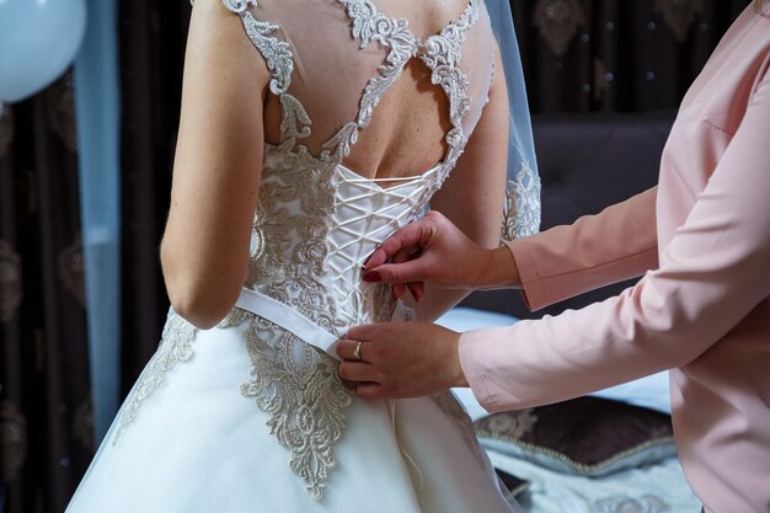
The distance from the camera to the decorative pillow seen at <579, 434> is 2.58m.
